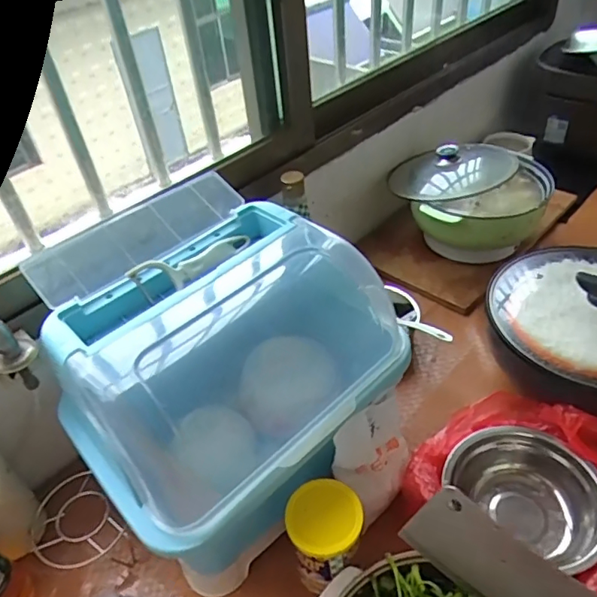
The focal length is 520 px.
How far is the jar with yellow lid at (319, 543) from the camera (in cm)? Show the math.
Edge pixels: (318, 478), (318, 594)
Real size ≈ 12.2 cm
Size in the image = 594 - 478 = 116 px
Distance from the camera = focal length * real size / size in the image = 520 * 12.2 / 116 = 54.7 cm
